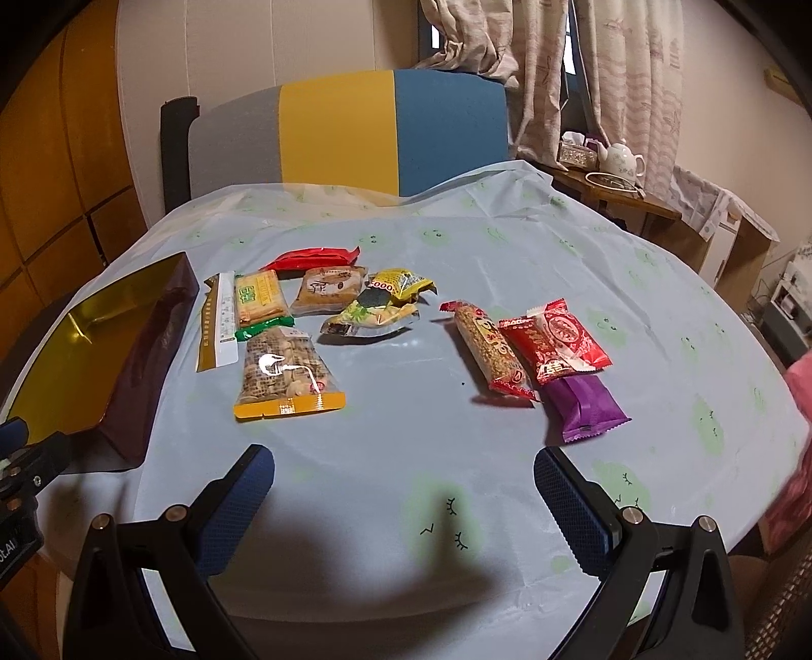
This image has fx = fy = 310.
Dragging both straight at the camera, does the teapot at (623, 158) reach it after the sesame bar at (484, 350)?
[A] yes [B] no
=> A
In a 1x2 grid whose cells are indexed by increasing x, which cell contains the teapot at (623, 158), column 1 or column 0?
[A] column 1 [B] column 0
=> A
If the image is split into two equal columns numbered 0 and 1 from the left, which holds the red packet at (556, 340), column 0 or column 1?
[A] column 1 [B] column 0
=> A
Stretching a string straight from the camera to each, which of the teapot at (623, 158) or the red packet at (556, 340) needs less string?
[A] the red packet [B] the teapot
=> A
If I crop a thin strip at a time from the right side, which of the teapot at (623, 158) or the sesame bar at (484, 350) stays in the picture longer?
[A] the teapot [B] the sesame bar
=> B
